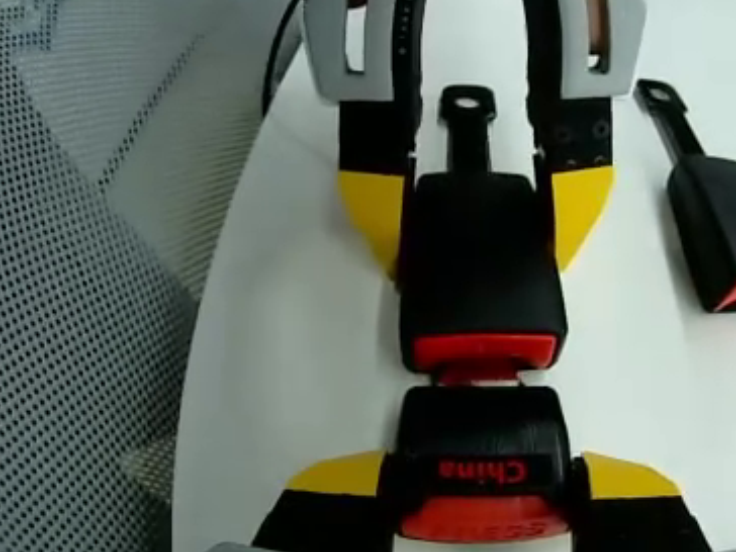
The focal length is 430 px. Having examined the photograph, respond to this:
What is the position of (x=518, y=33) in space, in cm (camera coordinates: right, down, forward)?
(9.7, -17.0, 25.1)

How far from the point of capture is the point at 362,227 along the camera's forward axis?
149 millimetres

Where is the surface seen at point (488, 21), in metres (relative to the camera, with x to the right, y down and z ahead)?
(0.079, -0.185, 0.263)

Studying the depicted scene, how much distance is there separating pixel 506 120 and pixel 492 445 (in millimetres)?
166

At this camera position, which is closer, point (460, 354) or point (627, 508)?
point (627, 508)

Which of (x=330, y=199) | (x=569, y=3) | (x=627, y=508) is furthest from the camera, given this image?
(x=330, y=199)

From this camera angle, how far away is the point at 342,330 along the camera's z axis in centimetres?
16.2

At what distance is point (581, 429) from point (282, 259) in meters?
0.135

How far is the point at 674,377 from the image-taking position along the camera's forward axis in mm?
129

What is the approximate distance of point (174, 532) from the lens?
0.132 metres

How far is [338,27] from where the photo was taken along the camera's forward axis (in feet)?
0.356

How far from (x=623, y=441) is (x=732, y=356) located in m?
0.064

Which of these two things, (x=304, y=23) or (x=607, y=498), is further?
(x=304, y=23)

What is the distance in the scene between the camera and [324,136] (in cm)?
21.6

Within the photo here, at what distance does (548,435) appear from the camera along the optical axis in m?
0.106

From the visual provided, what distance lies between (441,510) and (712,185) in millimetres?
165

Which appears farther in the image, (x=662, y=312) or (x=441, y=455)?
(x=662, y=312)

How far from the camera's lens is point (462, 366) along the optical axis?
0.133m

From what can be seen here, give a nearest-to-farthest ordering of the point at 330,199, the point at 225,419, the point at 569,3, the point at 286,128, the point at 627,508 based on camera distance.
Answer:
the point at 627,508, the point at 569,3, the point at 225,419, the point at 330,199, the point at 286,128

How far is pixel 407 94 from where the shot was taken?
120mm

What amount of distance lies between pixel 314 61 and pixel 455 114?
10.4 centimetres

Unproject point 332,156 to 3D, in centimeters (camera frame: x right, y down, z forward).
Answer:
(-1.9, -5.8, 20.8)

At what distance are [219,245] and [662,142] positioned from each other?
0.768 feet
